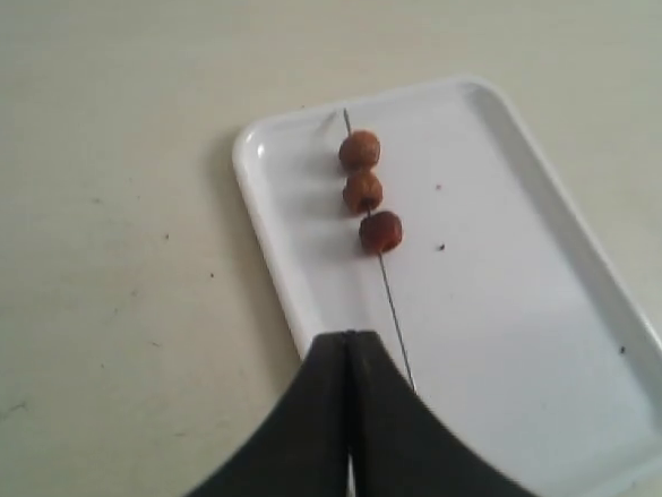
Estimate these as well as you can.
the surface at (297,310) observed depth:
12.1 inches
more distant of the surface at (243,337) / the surface at (213,108):
The surface at (213,108)
the surface at (448,248) depth from viewpoint:
13.4 inches
